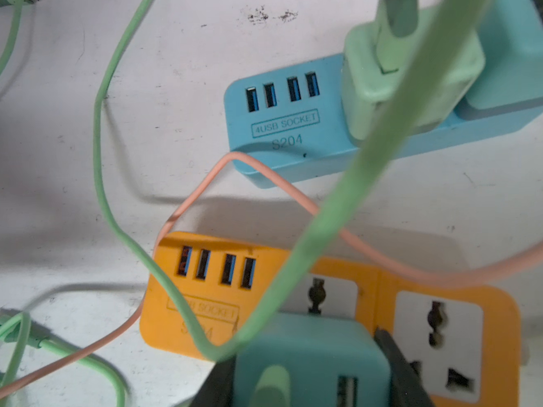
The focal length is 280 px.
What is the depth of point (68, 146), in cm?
18.3
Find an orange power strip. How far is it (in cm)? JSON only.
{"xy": [222, 271], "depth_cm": 12.5}
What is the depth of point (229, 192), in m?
0.16
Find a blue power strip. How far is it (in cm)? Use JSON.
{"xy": [282, 105], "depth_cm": 13.7}
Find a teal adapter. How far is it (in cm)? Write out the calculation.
Position in the image: (315, 367)
Opposite edges: (234, 374), (391, 374)
Size in pixels = 391 - 234 = 157 px
Real size ~ 4.1 cm
Depth = focal length * real size / size in pixels = 280 * 4.1 / 157 = 7.3 cm
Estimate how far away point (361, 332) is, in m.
0.09
